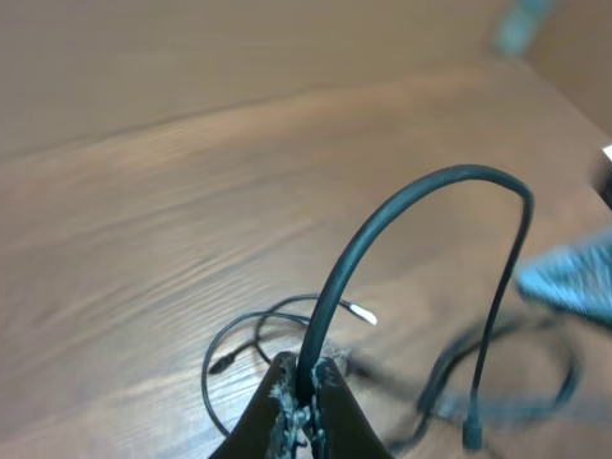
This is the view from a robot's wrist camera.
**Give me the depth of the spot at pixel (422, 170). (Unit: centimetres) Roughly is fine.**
67

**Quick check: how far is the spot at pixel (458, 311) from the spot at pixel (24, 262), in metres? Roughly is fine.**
0.54

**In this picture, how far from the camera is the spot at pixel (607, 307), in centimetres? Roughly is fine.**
24

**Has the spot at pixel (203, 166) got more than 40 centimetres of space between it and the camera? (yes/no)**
yes

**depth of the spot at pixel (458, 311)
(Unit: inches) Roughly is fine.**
21

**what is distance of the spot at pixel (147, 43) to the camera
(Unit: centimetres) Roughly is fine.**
54

